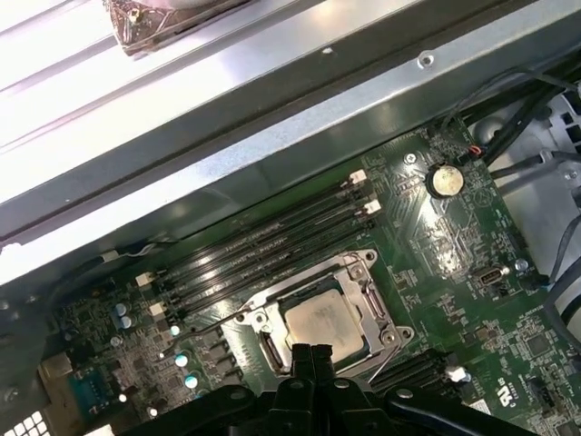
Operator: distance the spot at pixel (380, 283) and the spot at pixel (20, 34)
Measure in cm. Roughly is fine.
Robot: 32cm.
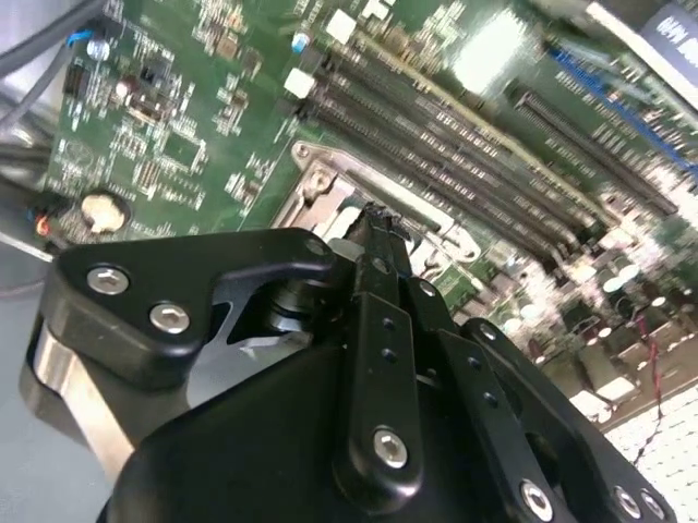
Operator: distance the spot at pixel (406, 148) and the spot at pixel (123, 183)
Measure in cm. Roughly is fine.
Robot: 13cm.
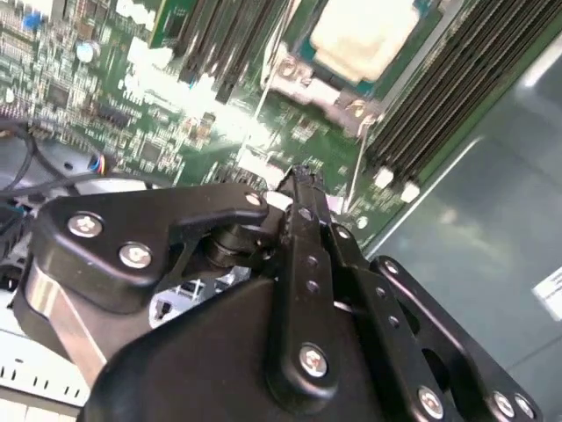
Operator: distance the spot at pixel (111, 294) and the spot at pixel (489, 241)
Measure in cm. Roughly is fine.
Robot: 17cm.
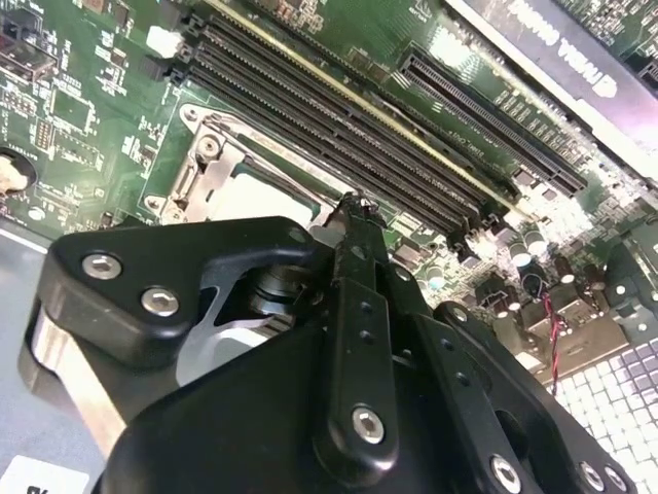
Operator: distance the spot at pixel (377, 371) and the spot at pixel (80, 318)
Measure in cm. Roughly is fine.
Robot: 5cm.
